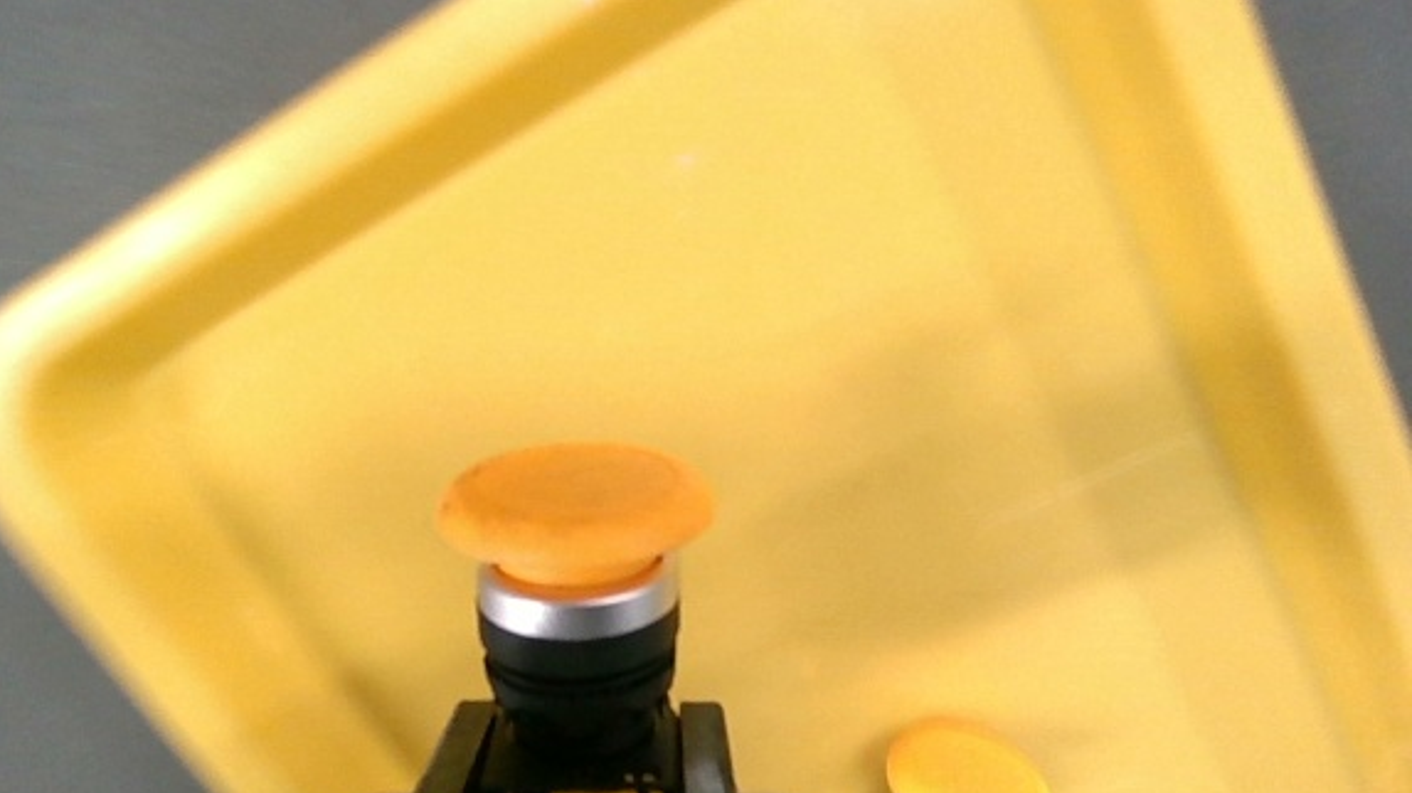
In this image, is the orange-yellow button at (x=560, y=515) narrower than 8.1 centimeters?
yes
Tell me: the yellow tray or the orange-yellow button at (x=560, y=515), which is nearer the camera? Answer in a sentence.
Measured from the camera, the closer of the yellow tray and the orange-yellow button at (x=560, y=515) is the orange-yellow button.
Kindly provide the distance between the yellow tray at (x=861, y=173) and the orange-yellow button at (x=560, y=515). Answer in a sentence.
In the real scene, the yellow tray at (x=861, y=173) and the orange-yellow button at (x=560, y=515) are separated by 11 centimeters, point to point.
